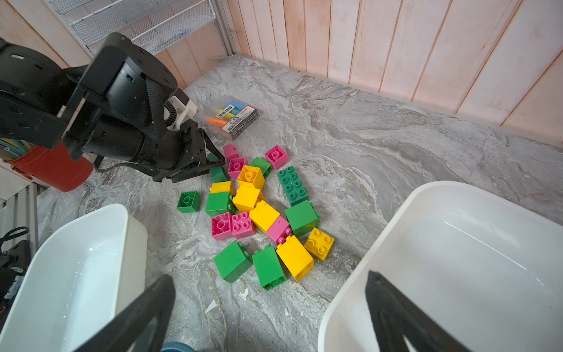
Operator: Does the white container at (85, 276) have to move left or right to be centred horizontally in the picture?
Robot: Right
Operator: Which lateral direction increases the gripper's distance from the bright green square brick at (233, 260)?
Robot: Right
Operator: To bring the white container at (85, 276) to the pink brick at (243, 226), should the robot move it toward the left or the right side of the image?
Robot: Right
